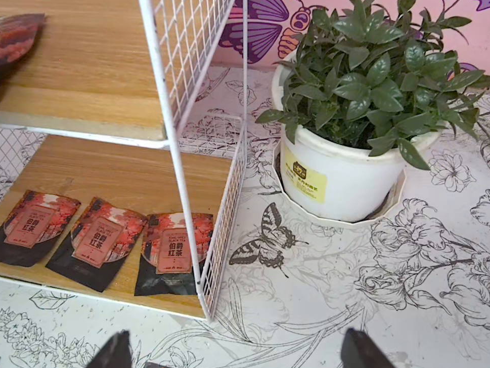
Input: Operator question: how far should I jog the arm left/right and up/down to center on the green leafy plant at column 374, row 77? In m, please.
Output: Right 0.103 meters; up 0.024 meters
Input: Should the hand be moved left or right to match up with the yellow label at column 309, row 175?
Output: Right
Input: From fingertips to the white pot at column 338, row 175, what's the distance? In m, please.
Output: 0.259 meters
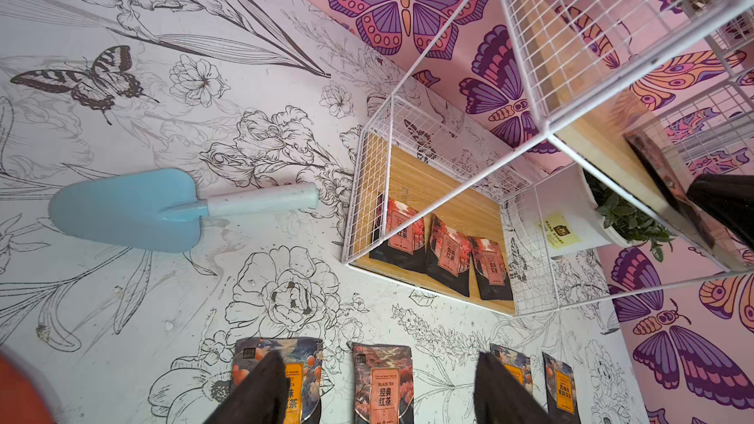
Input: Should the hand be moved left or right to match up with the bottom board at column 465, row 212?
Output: Right
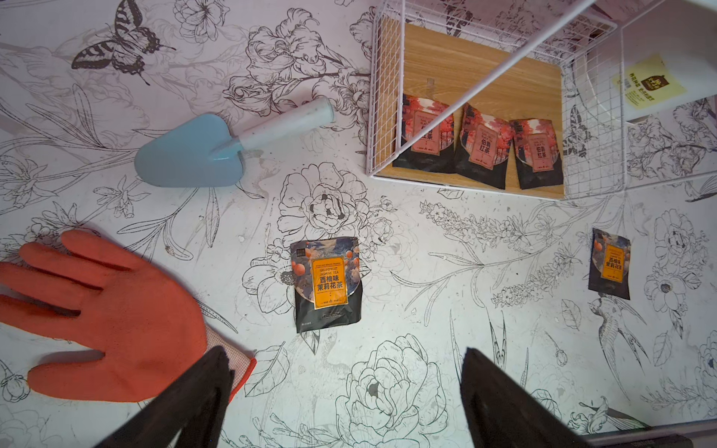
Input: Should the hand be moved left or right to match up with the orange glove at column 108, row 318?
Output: Left
